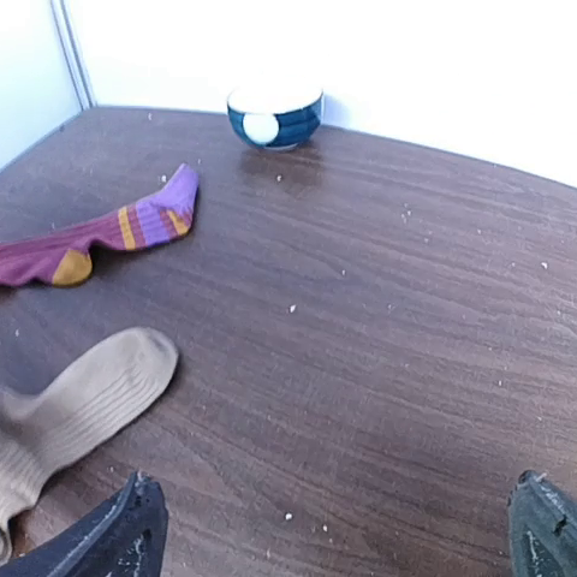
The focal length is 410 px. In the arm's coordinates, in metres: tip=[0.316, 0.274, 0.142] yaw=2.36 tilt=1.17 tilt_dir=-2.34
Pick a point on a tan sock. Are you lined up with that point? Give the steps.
Tan sock: pixel (36, 435)
Spot straight below the gripper: (342, 555)
Gap right in the image ~ -0.217 m
Gap up in the image ~ 0.055 m
Image right, in the arm's axes = (cos(yaw), sin(yaw)) = (cos(2.36), sin(2.36)) = (-0.710, 0.704)
Image up, in the arm's axes = (-sin(yaw), cos(yaw)) = (-0.704, -0.710)
Move = gap right * image right + gap up * image up = -0.217 * (-0.710, 0.704) + 0.055 * (-0.704, -0.710) = (0.115, -0.192) m
New position = tip + move = (0.316, 0.274) + (0.115, -0.192) = (0.431, 0.082) m
Distance to move = sqrt(0.115**2 + (-0.192)**2) = 0.224 m
Lined up (within 0.02 m)? 0.224 >= 0.02, so no
